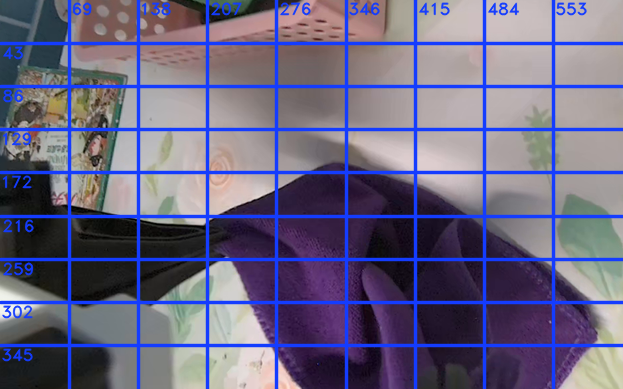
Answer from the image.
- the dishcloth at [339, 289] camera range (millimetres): 221
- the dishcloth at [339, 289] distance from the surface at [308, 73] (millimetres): 193
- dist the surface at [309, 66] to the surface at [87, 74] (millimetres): 322
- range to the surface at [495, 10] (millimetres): 259
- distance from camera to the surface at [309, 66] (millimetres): 362
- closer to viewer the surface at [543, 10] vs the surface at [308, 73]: surface at [543, 10]
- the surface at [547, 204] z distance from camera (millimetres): 238
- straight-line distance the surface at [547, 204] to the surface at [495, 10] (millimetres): 120
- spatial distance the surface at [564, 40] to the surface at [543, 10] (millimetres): 24
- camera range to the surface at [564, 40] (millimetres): 230
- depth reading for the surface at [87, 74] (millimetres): 574
